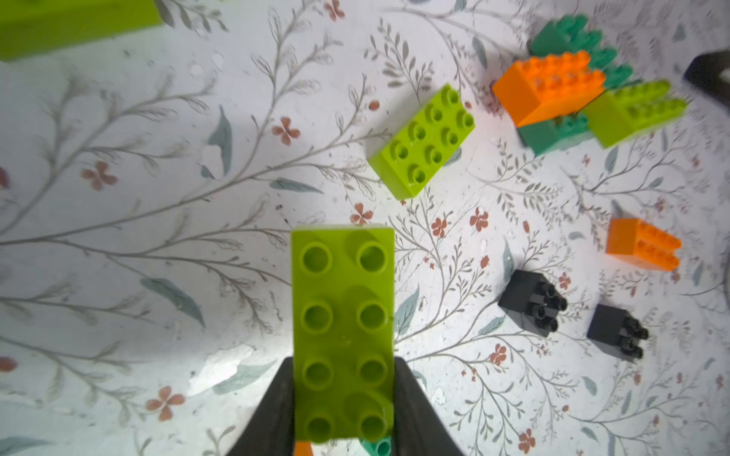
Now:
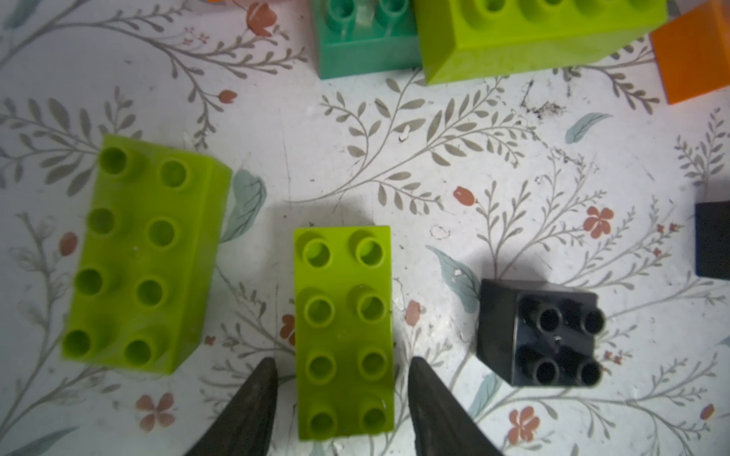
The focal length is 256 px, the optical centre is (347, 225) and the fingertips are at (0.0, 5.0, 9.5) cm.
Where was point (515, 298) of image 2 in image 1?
[537, 279]
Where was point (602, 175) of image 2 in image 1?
[573, 262]
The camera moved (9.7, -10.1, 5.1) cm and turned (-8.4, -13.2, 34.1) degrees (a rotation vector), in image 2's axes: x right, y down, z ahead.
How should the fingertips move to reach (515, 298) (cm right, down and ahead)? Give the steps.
In image 1: (537, 279)
Lens distortion: small
With the camera's turn undone = (537, 279) rotated by (8.4, 13.2, -34.1) degrees = (636, 86)
Shift in y = 86 − 298 = -212 px
Pixels from centre = 86 − 225 = -139 px
Depth = (focal length × move down − pixels from centre × move ahead) / shift = (256 × (-10.1) − (-139) × 5.1) / (-212) = (-2585.6 − (-708.9)) / (-212) = -1876.7 / (-212) = 8.9 cm
Right of the camera ≈ 5.9 cm
Down from the camera ≈ 2.4 cm
From the fingertips = (right, down, depth) − fingertips = (5.9, 2.4, 8.9) − (0.0, 5.0, 9.5) = (5.9, -2.6, -0.6) cm
Between the fingers? no
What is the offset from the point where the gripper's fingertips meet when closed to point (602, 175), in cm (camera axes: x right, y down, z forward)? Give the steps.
In image 1: (573, 262)
Lens distortion: small, but non-square pixels can throw off triangulation
Estimated depth ≈ 10.6 cm
Right of the camera ≈ 10.7 cm
Down from the camera ≈ -2.0 cm
From the fingertips = (right, down, depth) − fingertips = (10.7, -2.0, 10.6) − (0.0, 5.0, 9.5) = (10.7, -7.0, 1.1) cm
Between the fingers? no
